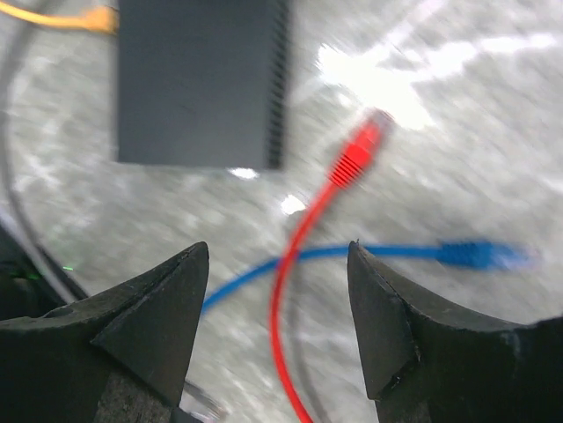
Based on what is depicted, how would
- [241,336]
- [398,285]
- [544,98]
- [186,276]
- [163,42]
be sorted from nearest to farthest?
[398,285] → [186,276] → [544,98] → [163,42] → [241,336]

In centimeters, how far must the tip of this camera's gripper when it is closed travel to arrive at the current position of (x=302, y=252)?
5.3

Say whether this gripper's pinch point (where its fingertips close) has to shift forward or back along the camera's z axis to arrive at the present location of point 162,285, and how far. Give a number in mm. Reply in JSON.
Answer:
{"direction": "back", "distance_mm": 52}

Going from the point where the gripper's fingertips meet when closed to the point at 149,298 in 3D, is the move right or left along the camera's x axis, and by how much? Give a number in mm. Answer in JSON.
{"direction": "left", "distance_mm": 30}

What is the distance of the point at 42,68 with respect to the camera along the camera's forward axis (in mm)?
250

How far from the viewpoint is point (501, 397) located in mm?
45

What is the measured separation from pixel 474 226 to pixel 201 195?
0.510 feet

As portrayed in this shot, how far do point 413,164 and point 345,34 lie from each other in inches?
3.03

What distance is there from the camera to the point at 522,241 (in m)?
0.165

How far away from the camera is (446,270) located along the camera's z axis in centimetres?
17.7

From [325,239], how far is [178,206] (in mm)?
98

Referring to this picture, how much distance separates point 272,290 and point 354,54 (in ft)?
0.461

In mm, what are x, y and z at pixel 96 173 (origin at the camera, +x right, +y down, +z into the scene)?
(-136, -26, 244)

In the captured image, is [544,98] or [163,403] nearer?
[163,403]

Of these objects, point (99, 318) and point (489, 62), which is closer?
point (99, 318)

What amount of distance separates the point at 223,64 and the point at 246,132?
0.037 metres

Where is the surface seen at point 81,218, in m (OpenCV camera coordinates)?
(-0.152, 0.006, 0.253)

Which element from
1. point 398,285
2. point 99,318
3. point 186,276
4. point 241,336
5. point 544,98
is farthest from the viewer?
point 241,336

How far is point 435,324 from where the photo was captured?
0.210 ft

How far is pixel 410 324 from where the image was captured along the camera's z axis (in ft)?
0.231

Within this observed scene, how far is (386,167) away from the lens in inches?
7.15

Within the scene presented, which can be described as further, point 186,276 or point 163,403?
point 186,276

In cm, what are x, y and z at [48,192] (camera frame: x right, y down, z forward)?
(-18.2, -1.3, 26.1)

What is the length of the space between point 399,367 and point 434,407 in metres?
0.012

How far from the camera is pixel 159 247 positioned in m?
0.233

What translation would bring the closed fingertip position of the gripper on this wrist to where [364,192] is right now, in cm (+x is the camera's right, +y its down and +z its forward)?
(4.6, -2.8, 3.7)

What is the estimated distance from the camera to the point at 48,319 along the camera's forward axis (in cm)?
7.0
